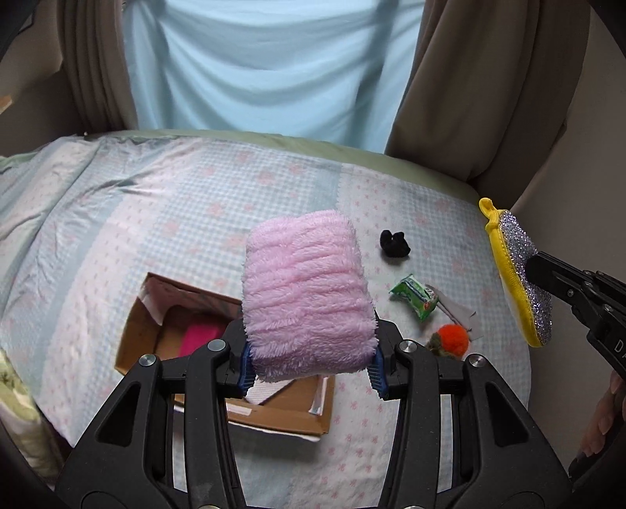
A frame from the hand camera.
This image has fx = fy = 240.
what is the distance from camera to point (376,65) minus the distance to point (365,230)
138 millimetres
Determine the distance from point (365,230) to point (285,255).
485 millimetres
What's the camera's distance to point (354,399)?
340 millimetres
Are the camera and point (478,242) separated by more than 400 millimetres? Answer yes or no.
yes
